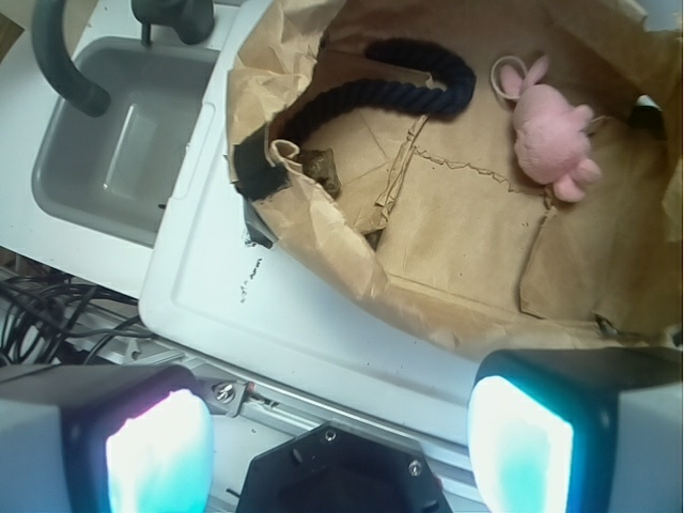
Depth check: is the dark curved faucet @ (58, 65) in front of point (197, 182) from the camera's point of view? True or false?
true
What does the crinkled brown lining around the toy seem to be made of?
Brown paper
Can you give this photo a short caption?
Soft toy in a bag by a sink
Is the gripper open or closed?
The gripper is open, with a wide gap between its two fingers.
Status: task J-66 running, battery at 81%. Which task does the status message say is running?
J-66
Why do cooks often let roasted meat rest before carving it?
Resting helps the meat hold on to its juices when it is cut.
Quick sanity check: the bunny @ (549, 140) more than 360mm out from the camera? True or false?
false
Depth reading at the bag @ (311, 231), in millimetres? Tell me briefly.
Looks like 139mm.
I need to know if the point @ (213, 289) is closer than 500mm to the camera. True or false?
true
